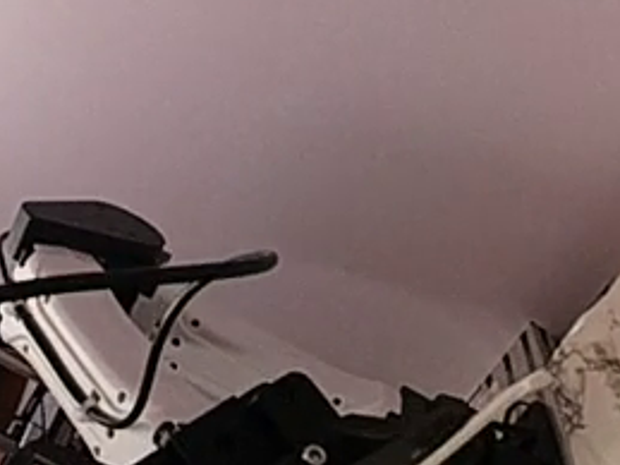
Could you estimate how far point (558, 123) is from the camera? Its depth is about 69.5 centimetres.
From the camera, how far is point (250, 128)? Looks like 72.2 centimetres.
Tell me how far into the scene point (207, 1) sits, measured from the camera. 68.1 centimetres or so.
